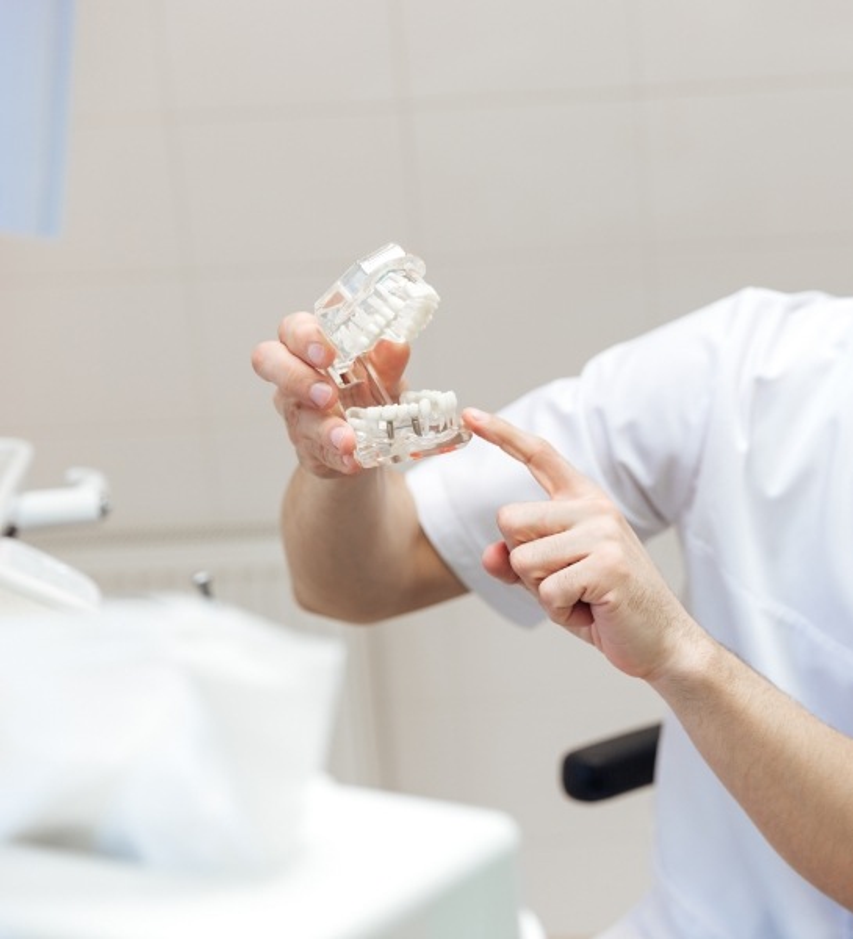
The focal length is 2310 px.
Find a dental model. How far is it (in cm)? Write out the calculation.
Location: (357, 330)
Endpoints: (367, 257), (406, 460)
Size in the image = √((406 − 367)² + (460 − 257)²) = 207 px
Actual size ≈ 12.5 cm
Depth = focal length × actual size ÷ size in the image = 2310 × 12.5 ÷ 207 = 139.5 cm
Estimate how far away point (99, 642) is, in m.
0.876
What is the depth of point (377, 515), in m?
1.644
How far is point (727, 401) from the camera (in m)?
1.625
